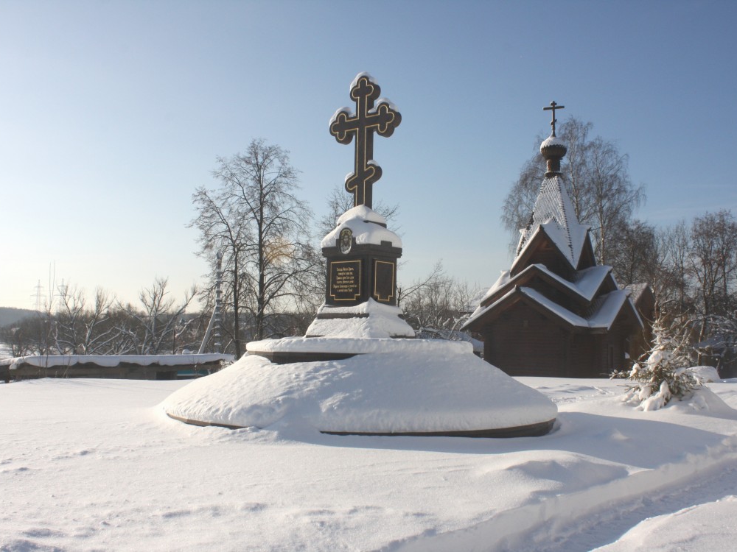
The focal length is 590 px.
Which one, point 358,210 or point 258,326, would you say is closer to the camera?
point 358,210

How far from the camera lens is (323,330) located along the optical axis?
1022 cm

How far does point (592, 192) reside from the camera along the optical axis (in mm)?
26709

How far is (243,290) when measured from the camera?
73.4 ft

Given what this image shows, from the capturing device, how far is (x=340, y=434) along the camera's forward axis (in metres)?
6.84

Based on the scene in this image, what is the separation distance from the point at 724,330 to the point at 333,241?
25.9 metres

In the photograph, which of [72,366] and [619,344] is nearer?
[72,366]

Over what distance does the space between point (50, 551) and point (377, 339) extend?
5.48 metres

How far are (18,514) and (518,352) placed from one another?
1879cm

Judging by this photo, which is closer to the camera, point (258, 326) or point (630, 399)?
point (630, 399)

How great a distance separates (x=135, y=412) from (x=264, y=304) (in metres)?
13.1

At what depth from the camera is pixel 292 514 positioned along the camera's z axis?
12.9ft

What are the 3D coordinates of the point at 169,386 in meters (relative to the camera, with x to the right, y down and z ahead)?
(-4.60, 2.57, 13.68)

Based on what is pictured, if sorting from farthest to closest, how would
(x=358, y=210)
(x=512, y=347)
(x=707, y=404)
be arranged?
(x=512, y=347), (x=358, y=210), (x=707, y=404)

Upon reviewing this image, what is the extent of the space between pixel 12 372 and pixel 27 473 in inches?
518

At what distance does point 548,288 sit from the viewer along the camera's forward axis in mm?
20909

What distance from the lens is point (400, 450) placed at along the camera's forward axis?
632 cm

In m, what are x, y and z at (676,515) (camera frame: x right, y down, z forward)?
(2.30, 1.79, 4.33)

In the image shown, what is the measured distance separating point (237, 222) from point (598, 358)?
13796 mm

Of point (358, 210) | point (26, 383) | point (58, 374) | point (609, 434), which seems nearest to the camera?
point (609, 434)

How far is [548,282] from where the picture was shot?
66.6 ft

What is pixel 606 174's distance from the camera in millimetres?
26604

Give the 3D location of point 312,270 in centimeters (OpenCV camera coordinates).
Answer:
(-216, -21, 2255)
